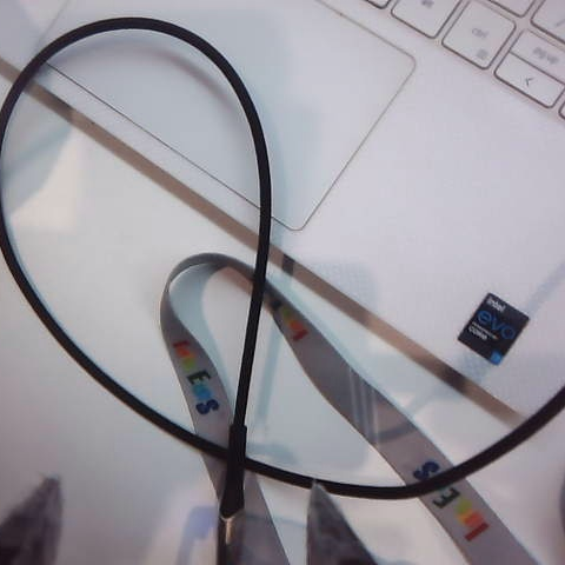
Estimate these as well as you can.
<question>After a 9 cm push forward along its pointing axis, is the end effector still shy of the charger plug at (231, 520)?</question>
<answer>no</answer>
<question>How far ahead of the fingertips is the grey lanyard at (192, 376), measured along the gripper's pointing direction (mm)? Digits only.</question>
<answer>74</answer>
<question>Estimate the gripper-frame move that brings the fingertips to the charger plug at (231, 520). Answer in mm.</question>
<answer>right by 7, then down by 73, then forward by 44</answer>
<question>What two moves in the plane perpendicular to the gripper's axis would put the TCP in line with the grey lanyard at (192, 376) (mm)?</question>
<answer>left by 7, then down by 39</answer>
